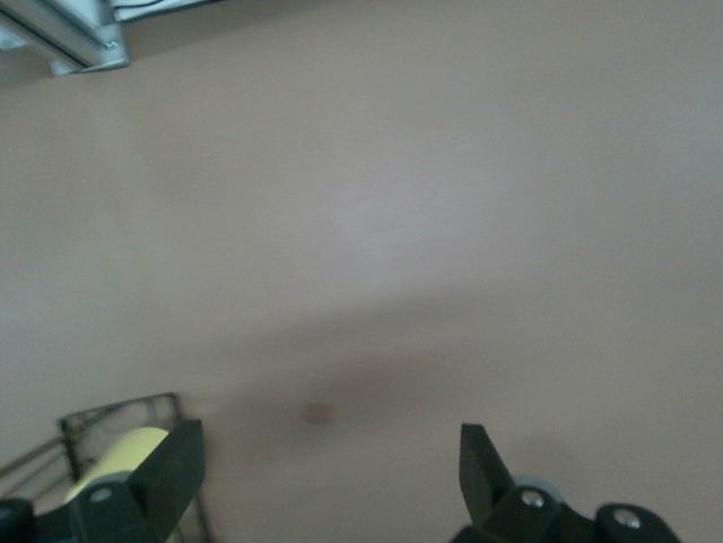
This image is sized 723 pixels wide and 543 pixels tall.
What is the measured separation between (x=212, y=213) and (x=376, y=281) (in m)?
0.191

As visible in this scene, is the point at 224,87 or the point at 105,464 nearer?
the point at 105,464

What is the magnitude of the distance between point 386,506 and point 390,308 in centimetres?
21.6

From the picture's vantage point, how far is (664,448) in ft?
1.515

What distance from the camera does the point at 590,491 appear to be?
1.528ft

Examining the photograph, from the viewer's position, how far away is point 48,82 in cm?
47.4

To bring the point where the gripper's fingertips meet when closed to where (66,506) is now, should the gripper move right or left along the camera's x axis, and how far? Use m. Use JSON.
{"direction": "left", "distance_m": 0.063}

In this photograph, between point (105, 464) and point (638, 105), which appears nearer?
point (105, 464)

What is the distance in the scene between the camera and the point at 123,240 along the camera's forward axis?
0.476 meters

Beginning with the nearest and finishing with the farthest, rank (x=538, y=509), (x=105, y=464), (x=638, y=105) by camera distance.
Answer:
1. (x=538, y=509)
2. (x=105, y=464)
3. (x=638, y=105)

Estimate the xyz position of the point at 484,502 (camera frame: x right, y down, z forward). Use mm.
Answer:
(33, 63, 119)

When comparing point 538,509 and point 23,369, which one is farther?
point 23,369

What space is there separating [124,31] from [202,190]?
0.193 metres

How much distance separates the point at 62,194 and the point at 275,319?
0.273 m

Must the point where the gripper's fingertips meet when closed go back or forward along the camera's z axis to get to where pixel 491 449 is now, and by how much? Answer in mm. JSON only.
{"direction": "back", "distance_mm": 36}

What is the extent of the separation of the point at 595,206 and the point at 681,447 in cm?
27.2

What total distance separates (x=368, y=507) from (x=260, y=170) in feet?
1.259

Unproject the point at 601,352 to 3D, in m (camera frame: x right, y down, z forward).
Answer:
(0.252, 0.084, 0.462)

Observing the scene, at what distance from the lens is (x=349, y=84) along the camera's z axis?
0.464m

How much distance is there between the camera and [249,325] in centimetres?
47.3

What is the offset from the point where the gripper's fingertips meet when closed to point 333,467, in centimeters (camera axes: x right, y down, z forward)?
(-2.2, 15.2, 31.0)

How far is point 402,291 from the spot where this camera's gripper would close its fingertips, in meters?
0.310

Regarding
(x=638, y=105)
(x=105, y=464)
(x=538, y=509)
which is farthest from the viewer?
(x=638, y=105)

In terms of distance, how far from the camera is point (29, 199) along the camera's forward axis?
478 mm

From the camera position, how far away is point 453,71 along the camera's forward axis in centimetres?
46.0

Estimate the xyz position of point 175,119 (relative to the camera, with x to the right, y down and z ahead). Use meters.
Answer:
(-0.204, -0.167, 0.470)

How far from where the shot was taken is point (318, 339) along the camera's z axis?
0.471 m
